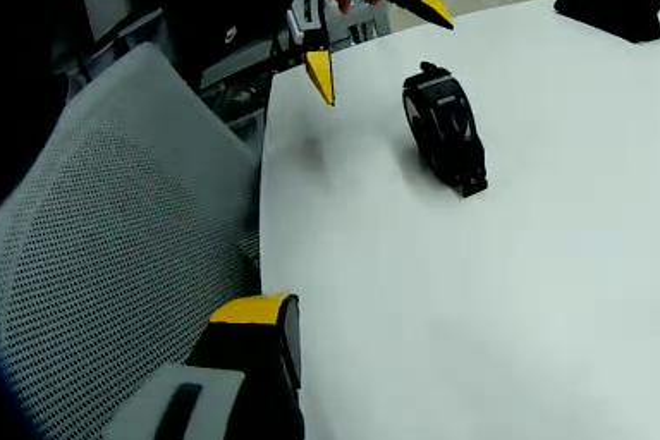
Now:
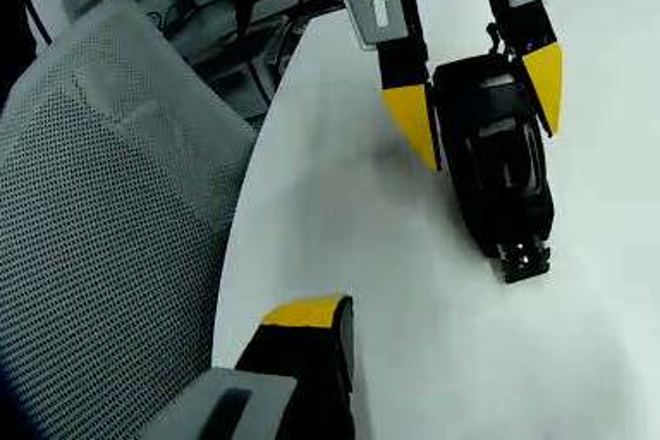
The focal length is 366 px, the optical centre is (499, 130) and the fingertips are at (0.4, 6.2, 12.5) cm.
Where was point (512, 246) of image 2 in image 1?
[464, 175]
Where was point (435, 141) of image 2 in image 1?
[412, 123]
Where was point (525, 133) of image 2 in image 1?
[461, 102]
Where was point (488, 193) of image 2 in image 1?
[446, 140]
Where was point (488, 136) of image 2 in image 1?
[442, 104]
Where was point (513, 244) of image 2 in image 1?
[464, 174]
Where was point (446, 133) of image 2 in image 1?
[420, 113]
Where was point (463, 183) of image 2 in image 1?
[431, 140]
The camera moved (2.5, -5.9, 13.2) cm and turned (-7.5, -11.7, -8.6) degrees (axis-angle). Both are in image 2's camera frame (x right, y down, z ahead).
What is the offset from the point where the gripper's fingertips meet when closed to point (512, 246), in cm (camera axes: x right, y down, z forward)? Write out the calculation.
In image 1: (464, 175)
Lens distortion: small
Corrected for the turn = (464, 175) rotated by (7.5, 11.7, 8.6) degrees = (536, 127)
Shift in y = 127 - 246 = -119 px
Pixels from centre = 127 - 130 = -3 px
Depth = (focal length · move down - pixels from centre · move ahead) / shift = (366 · (-5.9) - (-3) · 13.2) / (-119) = (-2159.4 - (-39.6)) / (-119) = -2119.8 / (-119) = 17.8 cm
Right of the camera ≈ 0.6 cm
Down from the camera ≈ 5.9 cm
From the fingertips = (right, down, depth) - fingertips = (0.6, 5.9, 17.8) - (0.4, 6.2, 12.5) = (0.2, -0.3, 5.3) cm
Is that point where the fingertips would close? no
